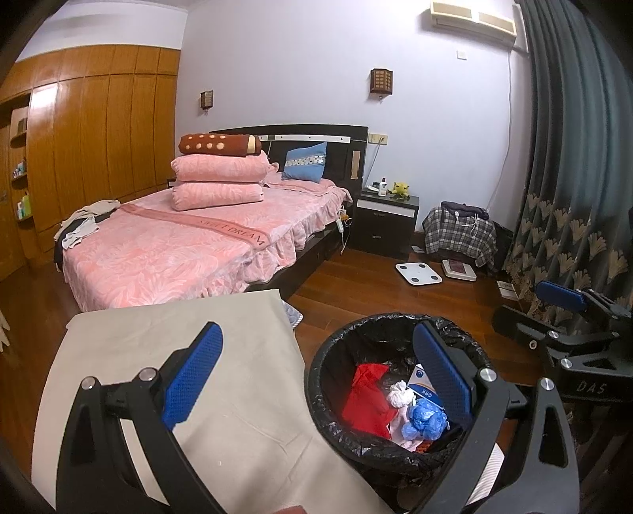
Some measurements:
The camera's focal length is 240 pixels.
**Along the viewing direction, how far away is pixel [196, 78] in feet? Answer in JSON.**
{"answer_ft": 7.6}

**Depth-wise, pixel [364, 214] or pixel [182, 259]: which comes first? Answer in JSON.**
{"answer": "pixel [182, 259]"}

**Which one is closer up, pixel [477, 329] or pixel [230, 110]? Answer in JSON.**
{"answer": "pixel [477, 329]"}

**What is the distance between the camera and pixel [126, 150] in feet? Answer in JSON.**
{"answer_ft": 7.2}

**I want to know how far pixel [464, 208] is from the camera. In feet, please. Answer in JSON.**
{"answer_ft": 5.5}

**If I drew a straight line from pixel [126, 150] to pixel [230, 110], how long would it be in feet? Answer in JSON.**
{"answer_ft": 4.9}

